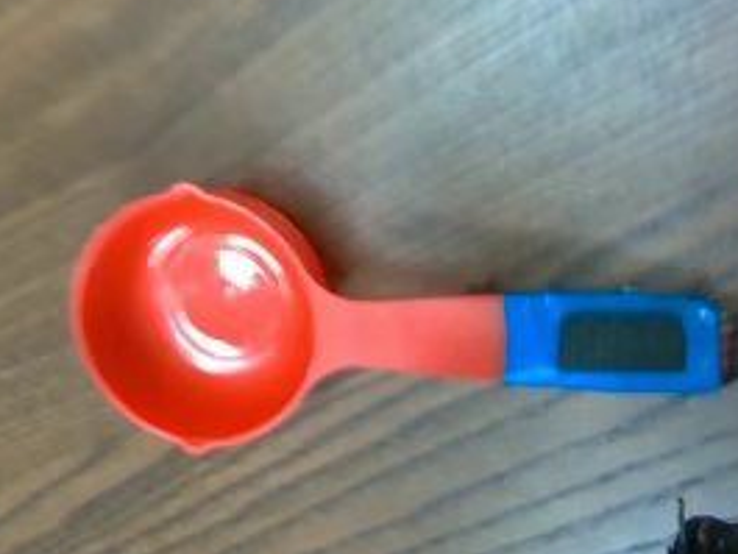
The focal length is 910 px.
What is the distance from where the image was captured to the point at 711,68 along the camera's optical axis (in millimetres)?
204

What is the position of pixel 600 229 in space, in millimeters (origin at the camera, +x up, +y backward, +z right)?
(11, -218, 52)

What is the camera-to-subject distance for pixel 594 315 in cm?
20.8

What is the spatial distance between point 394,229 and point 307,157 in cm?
2.9

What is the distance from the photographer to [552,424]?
0.23 m

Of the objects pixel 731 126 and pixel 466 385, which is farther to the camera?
pixel 466 385

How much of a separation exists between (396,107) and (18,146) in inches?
4.69

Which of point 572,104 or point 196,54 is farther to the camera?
point 196,54

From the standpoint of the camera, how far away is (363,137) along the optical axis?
0.23 m

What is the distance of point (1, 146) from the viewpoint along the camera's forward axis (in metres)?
0.26

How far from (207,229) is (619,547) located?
12.7cm

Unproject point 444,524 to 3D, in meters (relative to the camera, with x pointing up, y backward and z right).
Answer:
(-0.065, -0.248, 0.019)

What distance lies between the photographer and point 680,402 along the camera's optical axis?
22.2 centimetres

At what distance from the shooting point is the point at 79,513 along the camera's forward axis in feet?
0.94

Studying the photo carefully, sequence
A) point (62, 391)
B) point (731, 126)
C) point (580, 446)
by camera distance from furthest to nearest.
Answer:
point (62, 391) → point (580, 446) → point (731, 126)

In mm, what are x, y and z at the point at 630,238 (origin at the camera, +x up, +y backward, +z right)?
(9, -217, 58)

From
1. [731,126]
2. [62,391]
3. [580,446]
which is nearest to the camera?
[731,126]

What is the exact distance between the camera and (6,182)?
267mm

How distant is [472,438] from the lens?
0.24 m

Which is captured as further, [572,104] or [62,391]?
[62,391]

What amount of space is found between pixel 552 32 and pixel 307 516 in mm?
146

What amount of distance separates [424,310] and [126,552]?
0.14 metres
